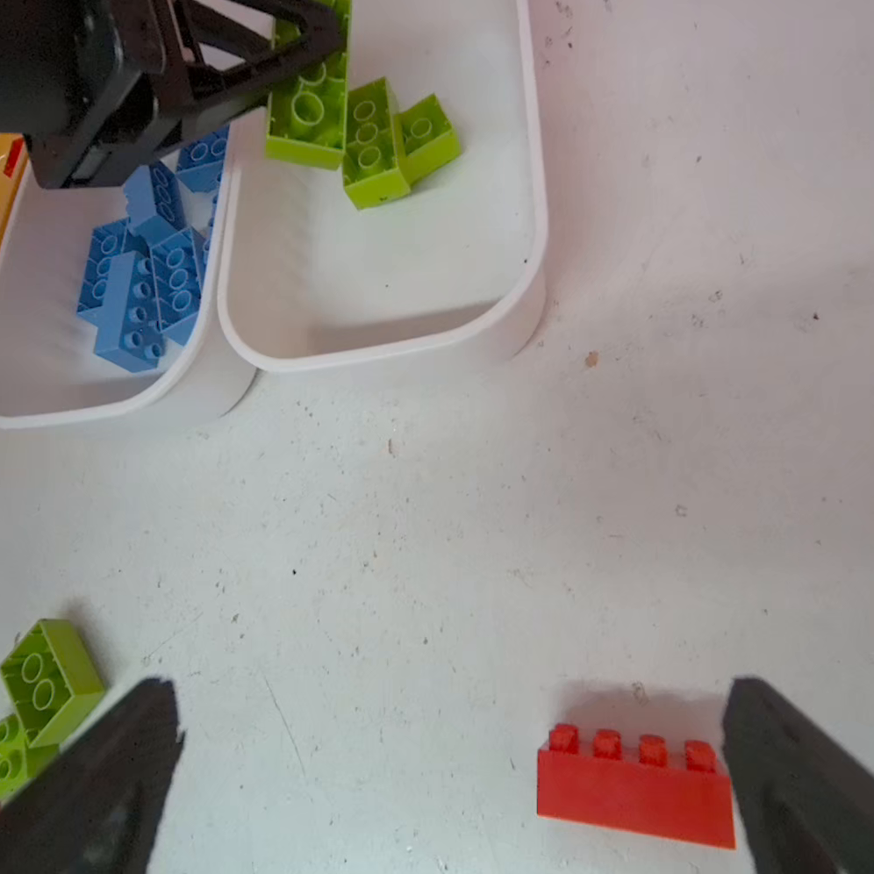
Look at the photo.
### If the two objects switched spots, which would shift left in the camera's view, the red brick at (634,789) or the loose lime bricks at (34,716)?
The red brick.

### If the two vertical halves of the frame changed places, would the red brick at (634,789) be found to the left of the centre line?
Yes.

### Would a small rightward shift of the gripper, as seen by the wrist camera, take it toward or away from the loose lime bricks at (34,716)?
Away from.

